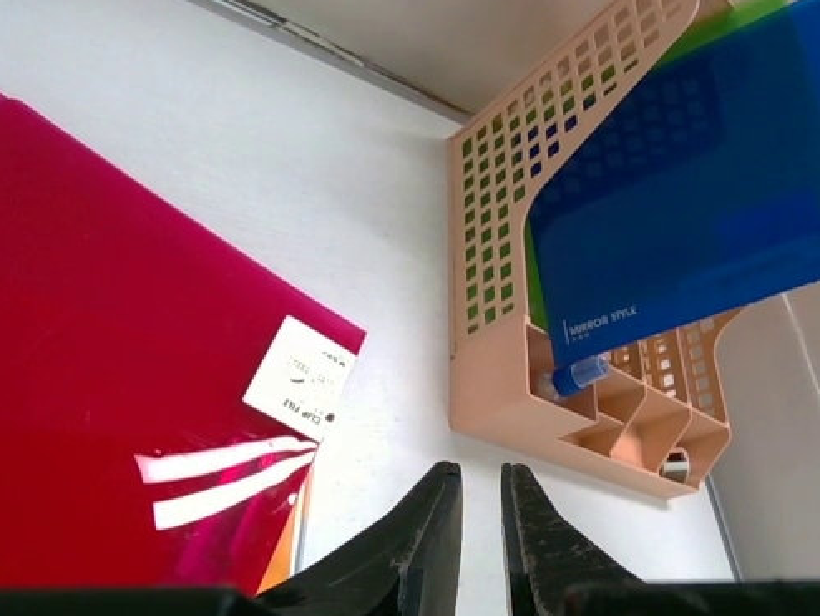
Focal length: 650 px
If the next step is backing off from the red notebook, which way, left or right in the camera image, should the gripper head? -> right
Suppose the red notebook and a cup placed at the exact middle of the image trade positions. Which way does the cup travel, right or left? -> left
